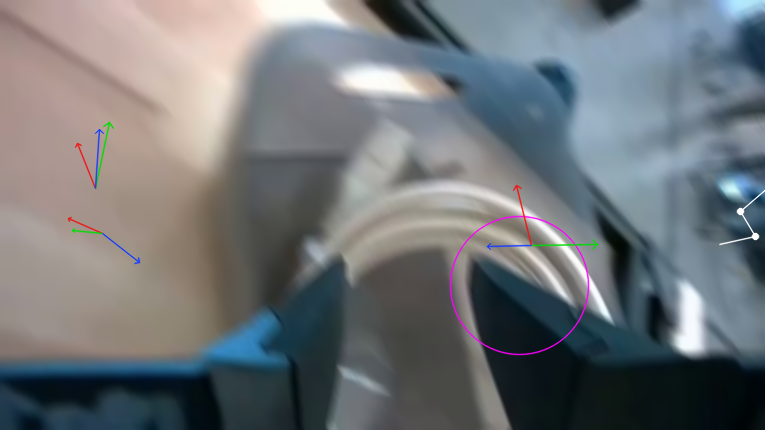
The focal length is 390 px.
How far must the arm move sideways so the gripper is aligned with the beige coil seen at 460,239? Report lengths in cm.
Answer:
right by 2.4
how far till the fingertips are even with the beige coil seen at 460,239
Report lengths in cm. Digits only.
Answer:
5.8
